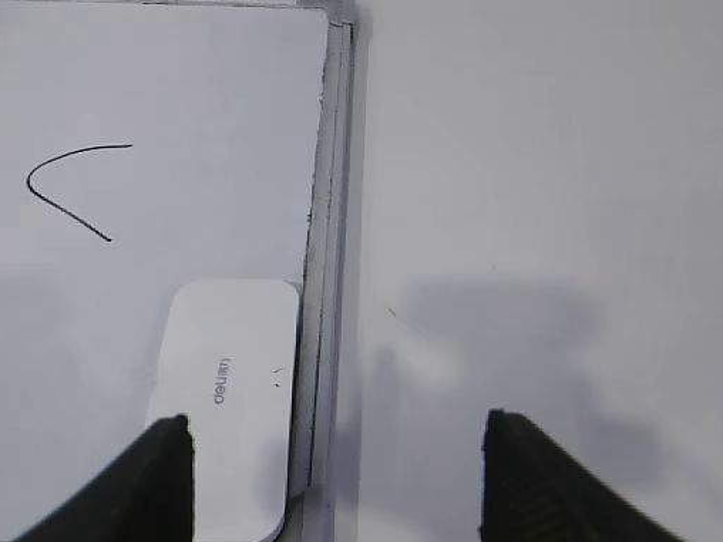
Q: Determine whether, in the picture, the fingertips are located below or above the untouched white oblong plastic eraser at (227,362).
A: below
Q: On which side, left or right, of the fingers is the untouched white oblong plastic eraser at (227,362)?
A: left
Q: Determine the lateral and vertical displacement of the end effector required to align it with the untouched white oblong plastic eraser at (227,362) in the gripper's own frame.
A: left by 1.8 inches, down by 3.0 inches
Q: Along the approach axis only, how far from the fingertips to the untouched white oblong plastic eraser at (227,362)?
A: 7.1 inches
